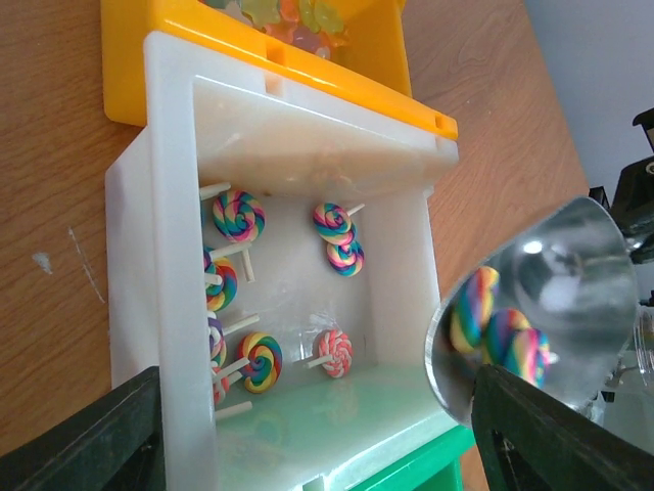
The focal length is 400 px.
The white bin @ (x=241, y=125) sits 84 millimeters from the gripper's fingertips.
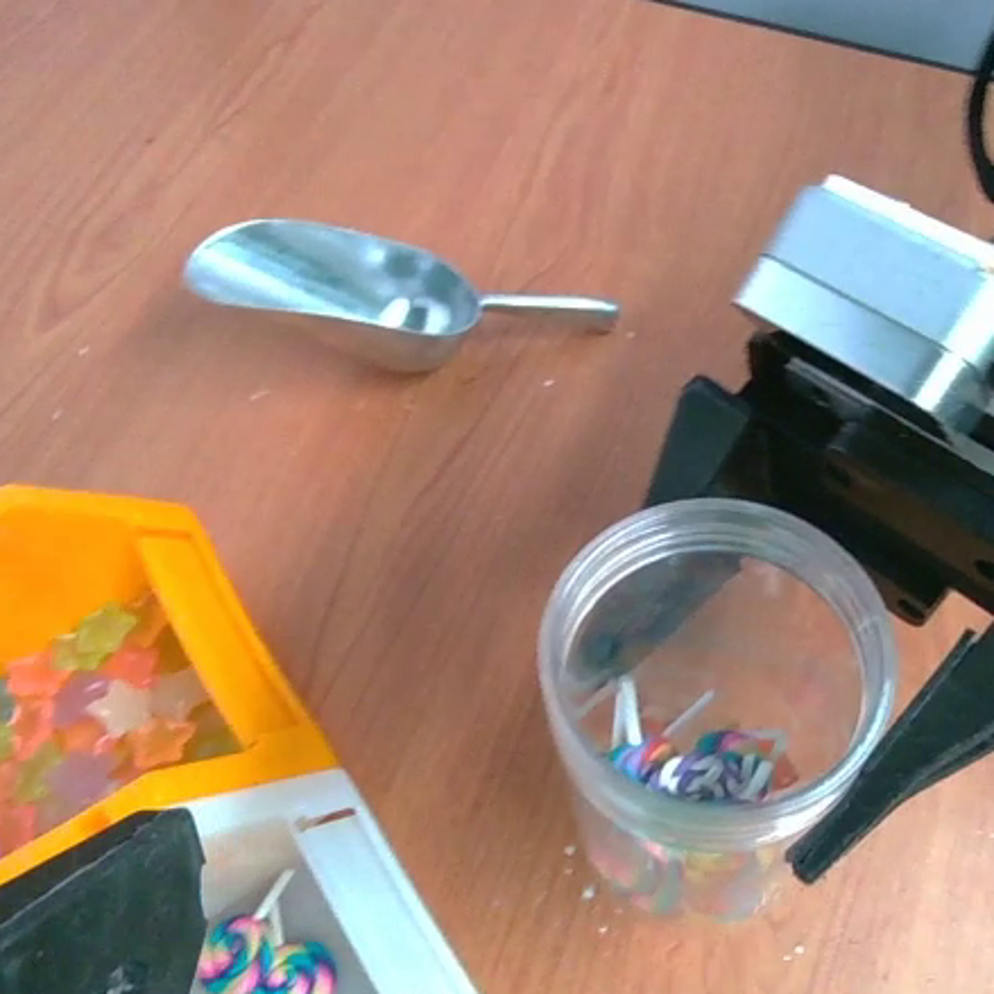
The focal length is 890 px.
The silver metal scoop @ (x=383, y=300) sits 339 millimeters from the gripper's fingertips.
